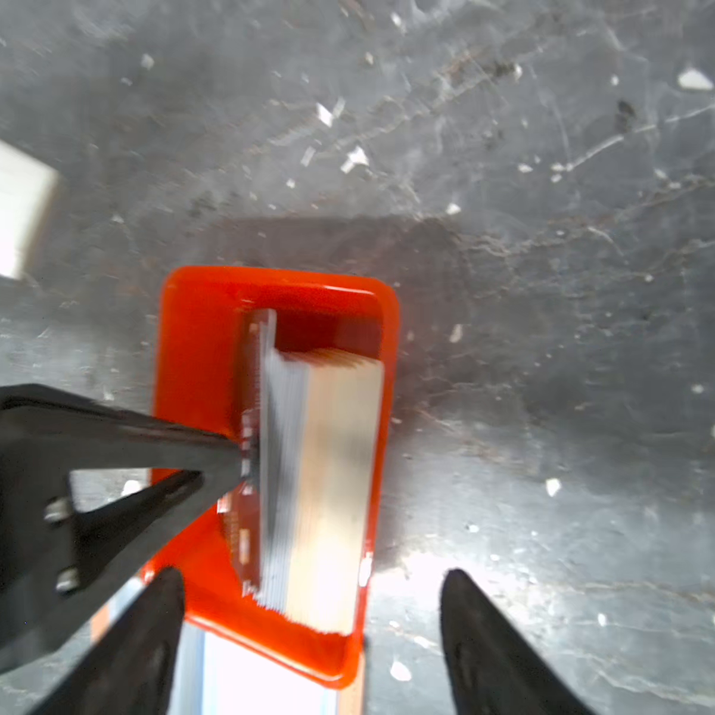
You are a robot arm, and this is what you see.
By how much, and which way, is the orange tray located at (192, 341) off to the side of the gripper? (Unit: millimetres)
My estimate is 49 mm to the left.
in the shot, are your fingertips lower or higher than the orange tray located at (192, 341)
In the shot, the fingertips appear lower than the orange tray located at (192, 341).
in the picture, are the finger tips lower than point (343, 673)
No.
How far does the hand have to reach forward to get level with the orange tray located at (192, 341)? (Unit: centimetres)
Around 9.3 cm to go.
